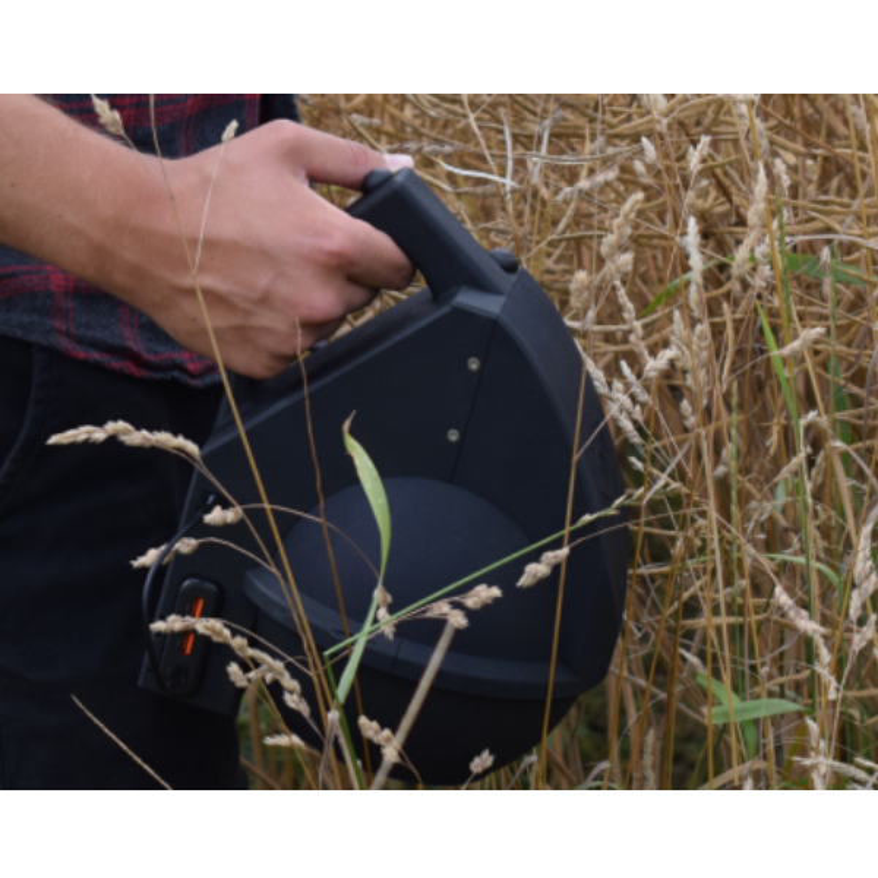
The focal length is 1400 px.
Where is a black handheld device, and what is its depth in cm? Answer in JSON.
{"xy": [448, 505], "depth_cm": 77.6}
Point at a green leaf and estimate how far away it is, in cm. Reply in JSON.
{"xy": [385, 548], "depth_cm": 67.5}
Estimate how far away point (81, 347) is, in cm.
88.5
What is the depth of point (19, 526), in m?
0.91
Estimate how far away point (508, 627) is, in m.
0.78
